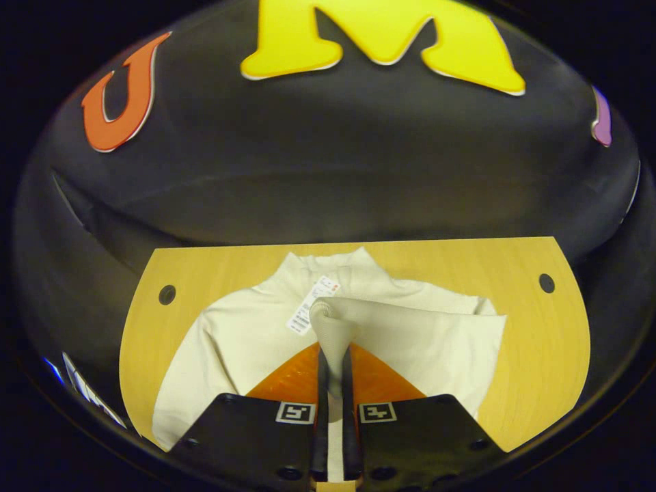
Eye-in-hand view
Q1. Compared to pixel (324, 156), how much farther from the lens is pixel (229, 302)? Roughly is fine.
A1. approx. 7 centimetres

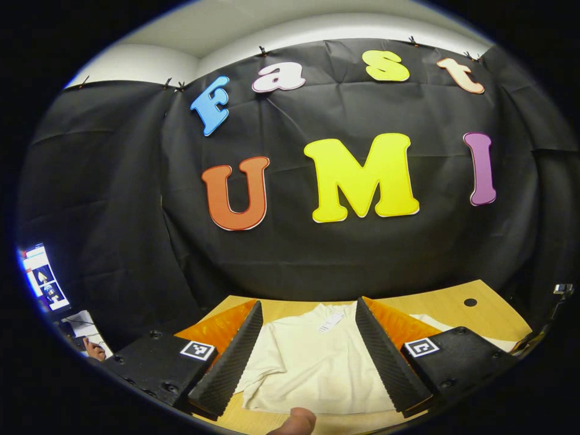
Q2. Compared to the cream garment at (312, 362), how much farther from the lens is pixel (318, 293)? Roughly is fine.
A2. approx. 30 centimetres

